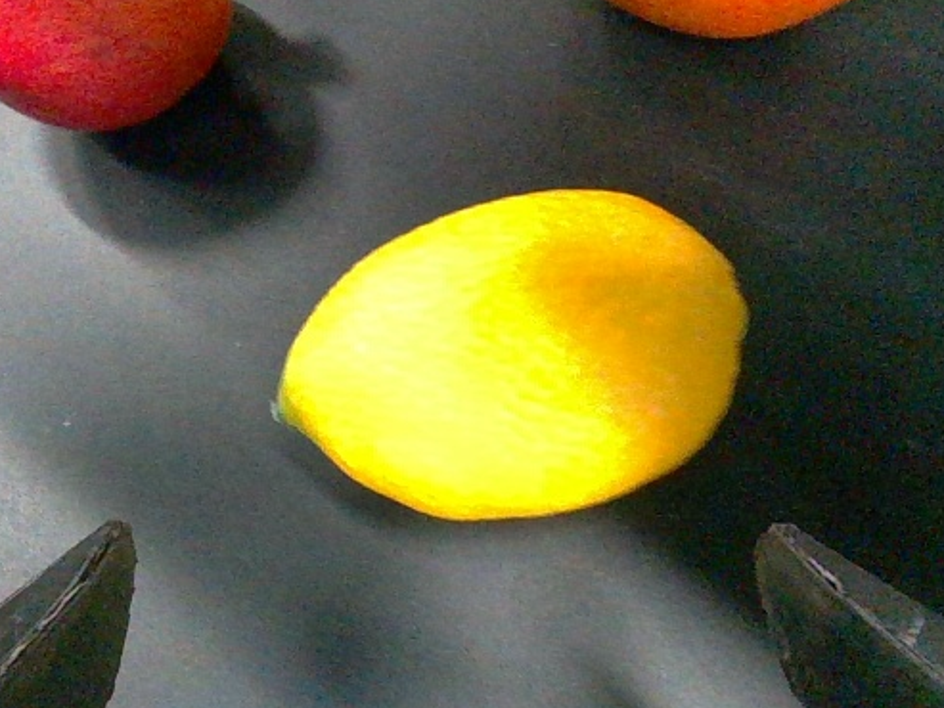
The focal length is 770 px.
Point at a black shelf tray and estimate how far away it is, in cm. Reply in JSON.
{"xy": [50, 450], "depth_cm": 18.8}
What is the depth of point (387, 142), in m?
0.199
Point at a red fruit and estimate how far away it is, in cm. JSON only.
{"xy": [71, 6], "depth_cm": 16.2}
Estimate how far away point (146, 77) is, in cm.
17.9
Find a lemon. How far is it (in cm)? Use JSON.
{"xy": [512, 353], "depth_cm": 12.0}
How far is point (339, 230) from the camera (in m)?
0.193
